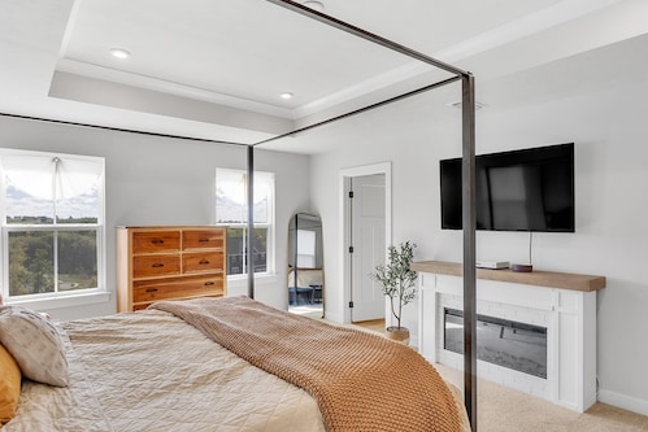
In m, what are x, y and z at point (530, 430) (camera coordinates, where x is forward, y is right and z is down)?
(2.62, 1.34, 1.39)

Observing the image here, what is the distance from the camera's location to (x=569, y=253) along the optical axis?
128 inches

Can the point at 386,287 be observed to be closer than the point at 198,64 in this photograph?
No

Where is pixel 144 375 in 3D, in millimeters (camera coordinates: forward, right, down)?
(1567, -685, 612)

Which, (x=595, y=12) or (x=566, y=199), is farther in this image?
(x=566, y=199)

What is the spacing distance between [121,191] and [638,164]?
4650 mm

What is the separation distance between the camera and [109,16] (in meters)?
2.55

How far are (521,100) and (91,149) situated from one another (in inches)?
161

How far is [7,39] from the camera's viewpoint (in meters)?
2.23

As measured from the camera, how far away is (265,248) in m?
5.72

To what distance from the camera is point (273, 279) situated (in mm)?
5635

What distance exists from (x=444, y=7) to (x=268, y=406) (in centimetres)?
235

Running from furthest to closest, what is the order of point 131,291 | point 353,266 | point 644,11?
1. point 353,266
2. point 131,291
3. point 644,11

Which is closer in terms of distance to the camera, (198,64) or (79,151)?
(198,64)

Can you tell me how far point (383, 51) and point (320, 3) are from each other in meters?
0.78

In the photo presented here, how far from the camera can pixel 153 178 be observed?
15.2ft

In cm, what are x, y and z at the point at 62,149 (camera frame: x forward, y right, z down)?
(409, -257, -65)

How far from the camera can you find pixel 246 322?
88.2 inches

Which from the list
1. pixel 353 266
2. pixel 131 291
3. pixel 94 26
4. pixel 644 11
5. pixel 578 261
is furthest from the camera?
pixel 353 266

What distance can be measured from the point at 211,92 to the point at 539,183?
3.04 m

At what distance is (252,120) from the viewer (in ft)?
14.3

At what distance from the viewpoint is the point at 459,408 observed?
5.60 feet

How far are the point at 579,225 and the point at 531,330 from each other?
0.92 meters
